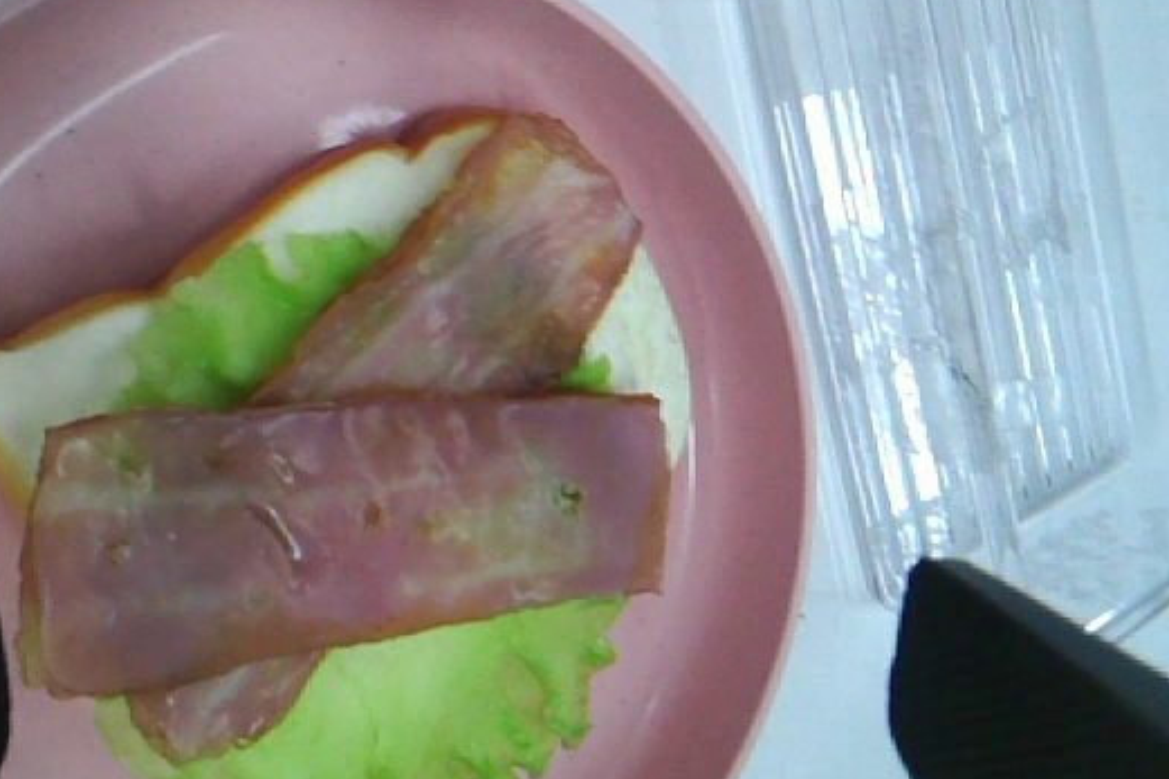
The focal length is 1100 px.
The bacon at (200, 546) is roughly 4.2 cm across.
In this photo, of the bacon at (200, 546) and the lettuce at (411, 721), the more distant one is the lettuce.
